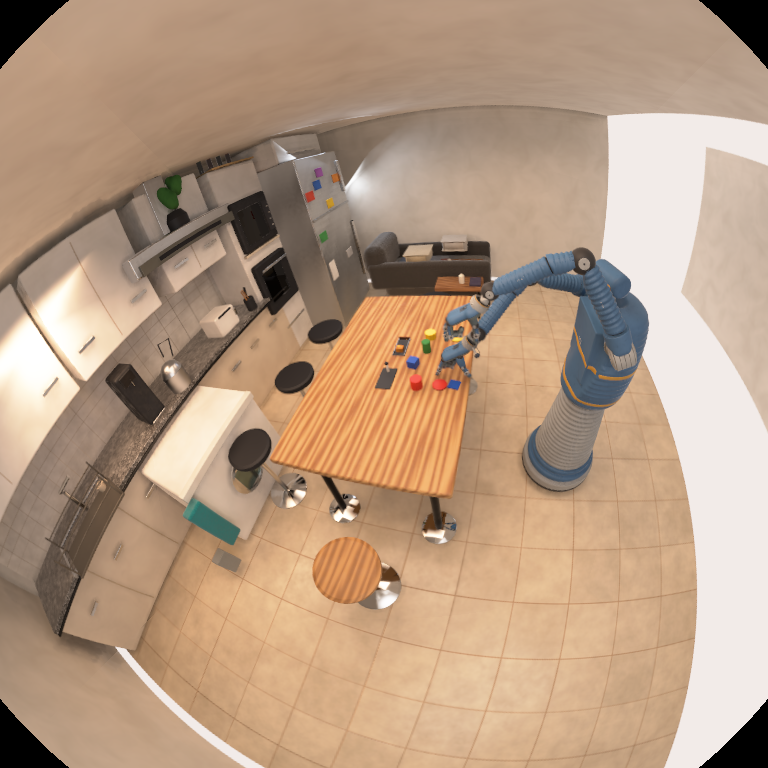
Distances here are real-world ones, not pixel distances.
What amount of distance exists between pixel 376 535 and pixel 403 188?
4410 millimetres

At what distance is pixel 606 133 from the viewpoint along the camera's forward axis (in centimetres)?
215.8

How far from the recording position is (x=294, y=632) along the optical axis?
154.7 cm

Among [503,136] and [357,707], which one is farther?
[503,136]

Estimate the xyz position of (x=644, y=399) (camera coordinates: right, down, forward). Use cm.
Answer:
(267.3, 15.9, 225.1)

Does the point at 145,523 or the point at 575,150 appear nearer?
the point at 145,523

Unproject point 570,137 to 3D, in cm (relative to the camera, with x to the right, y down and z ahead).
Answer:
(246.8, -326.2, 244.2)

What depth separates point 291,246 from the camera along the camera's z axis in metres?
3.385

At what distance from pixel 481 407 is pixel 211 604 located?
3001 millimetres

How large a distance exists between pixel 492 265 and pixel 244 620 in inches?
210.79

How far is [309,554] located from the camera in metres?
1.996

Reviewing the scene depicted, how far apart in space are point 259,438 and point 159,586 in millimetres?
1946

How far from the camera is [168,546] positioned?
6.515 feet

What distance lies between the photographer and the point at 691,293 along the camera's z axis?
301.1 cm

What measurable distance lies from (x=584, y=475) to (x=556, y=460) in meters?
0.358

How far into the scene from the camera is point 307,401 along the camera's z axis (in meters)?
1.809

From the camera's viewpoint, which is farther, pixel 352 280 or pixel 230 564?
pixel 352 280

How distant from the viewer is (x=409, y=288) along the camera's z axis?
3.999m

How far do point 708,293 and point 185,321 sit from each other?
740.1cm

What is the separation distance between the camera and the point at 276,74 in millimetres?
757

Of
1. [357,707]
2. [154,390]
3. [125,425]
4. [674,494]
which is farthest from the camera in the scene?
[154,390]

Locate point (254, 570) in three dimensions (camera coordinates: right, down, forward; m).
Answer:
(-1.044, 1.503, 1.932)

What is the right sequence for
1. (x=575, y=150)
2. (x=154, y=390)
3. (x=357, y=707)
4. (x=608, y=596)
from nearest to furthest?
(x=357, y=707) < (x=608, y=596) < (x=154, y=390) < (x=575, y=150)
